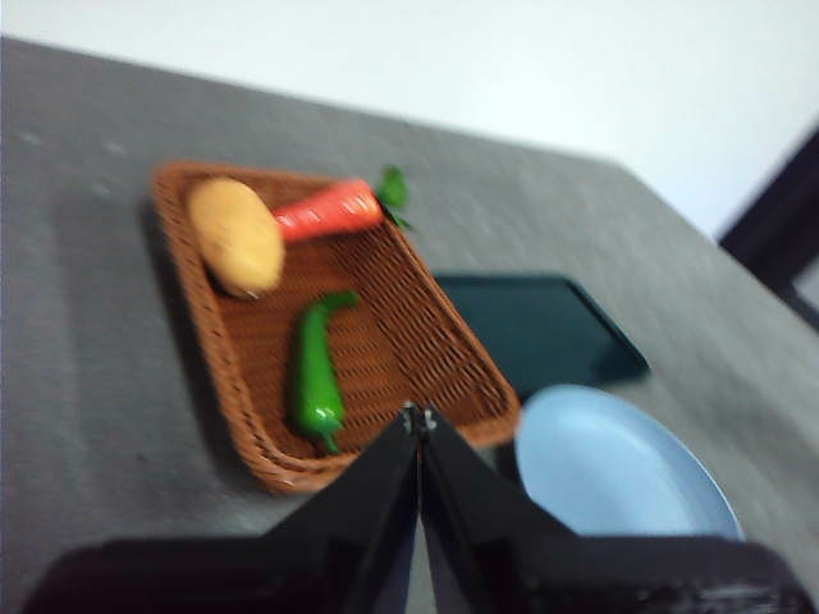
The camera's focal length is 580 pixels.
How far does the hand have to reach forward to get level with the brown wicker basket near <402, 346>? around 30.8 cm
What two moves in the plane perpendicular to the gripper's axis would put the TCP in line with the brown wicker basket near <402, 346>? 1.3 cm to the left / 11.9 cm down
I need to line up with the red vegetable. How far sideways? 6.1 cm to the left
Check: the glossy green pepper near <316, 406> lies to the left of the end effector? yes
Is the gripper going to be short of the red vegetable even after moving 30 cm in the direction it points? yes
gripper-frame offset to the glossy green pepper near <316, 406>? 6.3 cm to the left / 10.9 cm down / 19.6 cm forward
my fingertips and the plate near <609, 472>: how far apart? around 39.8 cm
